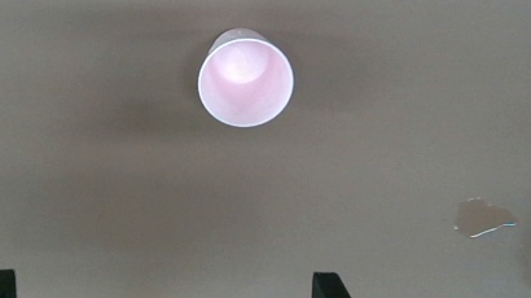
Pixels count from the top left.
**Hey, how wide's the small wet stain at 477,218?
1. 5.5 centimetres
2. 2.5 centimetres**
1

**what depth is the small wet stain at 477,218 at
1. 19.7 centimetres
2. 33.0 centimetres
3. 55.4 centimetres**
3

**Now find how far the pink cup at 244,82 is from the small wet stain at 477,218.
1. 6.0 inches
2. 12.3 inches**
2

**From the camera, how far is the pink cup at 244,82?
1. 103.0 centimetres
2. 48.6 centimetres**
2

